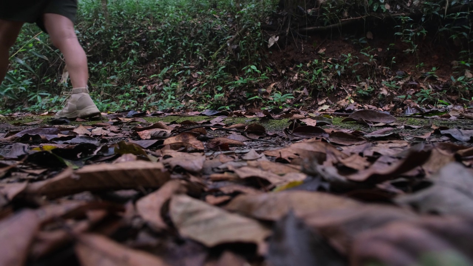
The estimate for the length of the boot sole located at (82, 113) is 0.28 metres.
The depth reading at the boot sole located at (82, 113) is 2.16 metres.
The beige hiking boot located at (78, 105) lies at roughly 2.15 metres from the camera.
